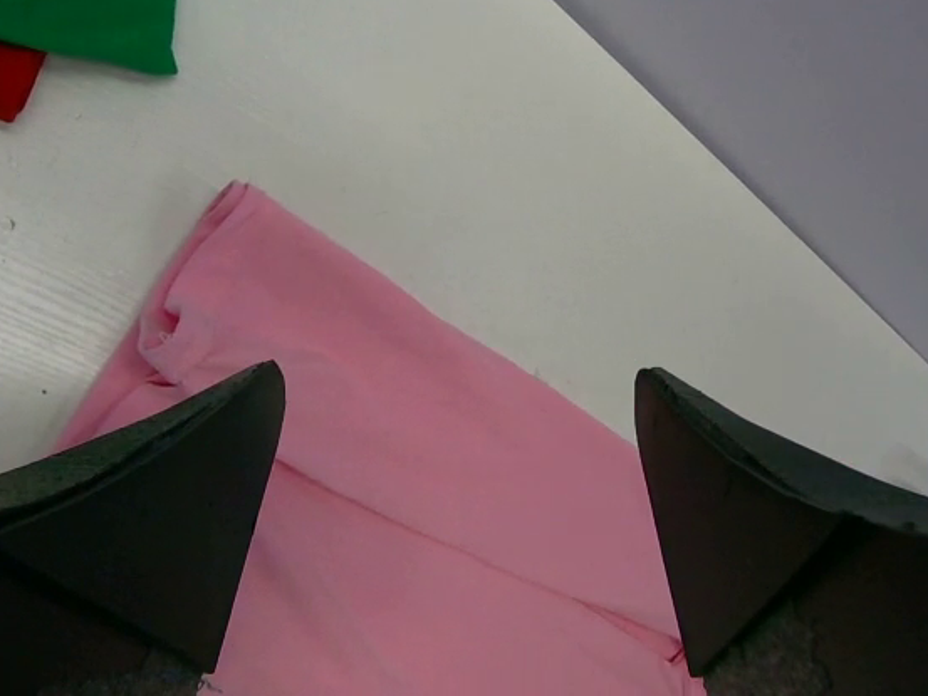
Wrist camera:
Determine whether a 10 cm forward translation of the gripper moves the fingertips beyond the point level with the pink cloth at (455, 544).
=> Yes.
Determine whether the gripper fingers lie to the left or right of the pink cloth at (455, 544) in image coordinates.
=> Right.
